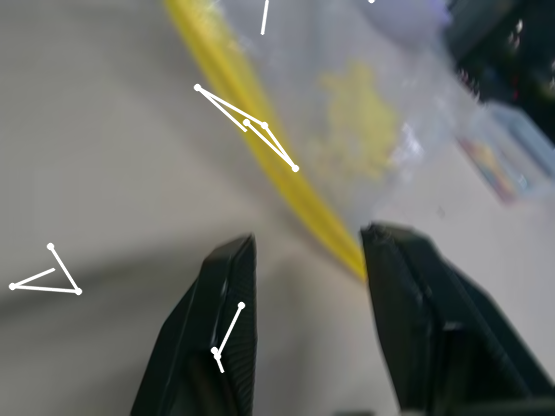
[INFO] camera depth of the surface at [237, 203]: 6 inches
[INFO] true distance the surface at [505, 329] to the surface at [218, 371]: 2 inches
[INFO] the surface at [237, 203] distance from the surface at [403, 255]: 4 inches
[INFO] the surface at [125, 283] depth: 5 inches
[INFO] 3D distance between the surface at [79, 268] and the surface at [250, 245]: 2 inches
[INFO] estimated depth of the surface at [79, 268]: 4 inches
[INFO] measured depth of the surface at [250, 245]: 4 inches
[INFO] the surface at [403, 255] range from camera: 3 inches
